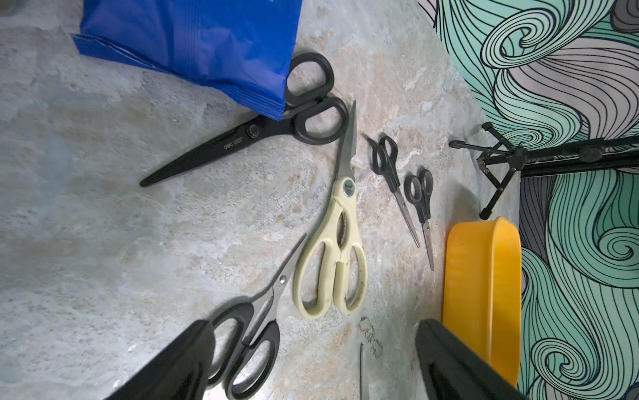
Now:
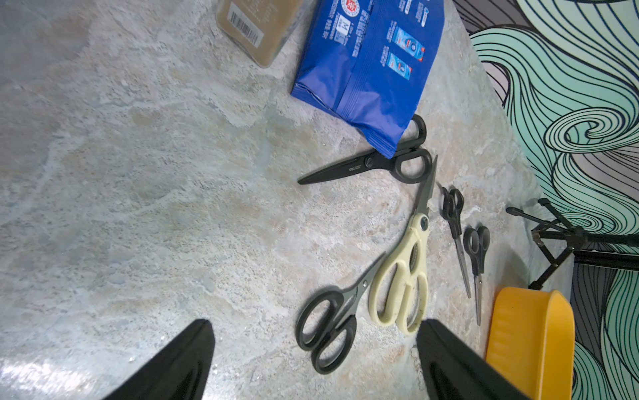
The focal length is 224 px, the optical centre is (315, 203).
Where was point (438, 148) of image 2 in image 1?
[357, 92]
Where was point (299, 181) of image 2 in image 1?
[141, 183]
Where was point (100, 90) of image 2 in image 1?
out of view
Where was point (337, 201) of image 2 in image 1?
[219, 192]
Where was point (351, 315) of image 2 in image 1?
[271, 321]
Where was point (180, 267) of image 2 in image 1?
out of view
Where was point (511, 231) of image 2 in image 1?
[456, 165]
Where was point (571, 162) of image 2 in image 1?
[509, 78]
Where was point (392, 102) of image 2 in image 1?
[255, 39]
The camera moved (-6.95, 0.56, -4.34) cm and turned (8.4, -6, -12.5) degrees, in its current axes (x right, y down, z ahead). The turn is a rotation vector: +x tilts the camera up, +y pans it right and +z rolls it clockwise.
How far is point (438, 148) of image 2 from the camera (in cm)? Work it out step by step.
Same point in image 1: (357, 92)
Lens distortion: small, but non-square pixels can throw off triangulation
Depth by eye ≈ 29.2 cm
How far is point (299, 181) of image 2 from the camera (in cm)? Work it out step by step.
Same point in image 1: (141, 183)
Lens distortion: small
Corrected for the turn = (141, 183) rotated by (-8.4, 6, 12.5) degrees = (182, 184)
Disparity in x = 182 − 299 = -117 px
Pixels from centre = 182 − 315 = -133 px
Depth = (focal length × move right − pixels from centre × move ahead) / disparity = (224 × (-6.95) − (-133) × (-4.34)) / (-117) = (-1556.8 − 577.22) / (-117) = -2134.02 / (-117) = 18.2 cm
